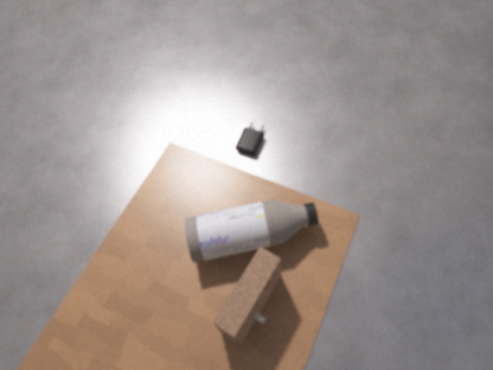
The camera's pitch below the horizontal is 63 degrees.
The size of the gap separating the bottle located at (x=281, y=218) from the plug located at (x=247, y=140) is 9.4 cm.
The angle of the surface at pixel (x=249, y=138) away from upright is 90 degrees.
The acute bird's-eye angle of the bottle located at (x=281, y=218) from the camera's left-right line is 11 degrees.
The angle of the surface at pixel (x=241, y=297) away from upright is 90 degrees.
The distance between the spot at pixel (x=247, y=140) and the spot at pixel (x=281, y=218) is 15.9 cm.
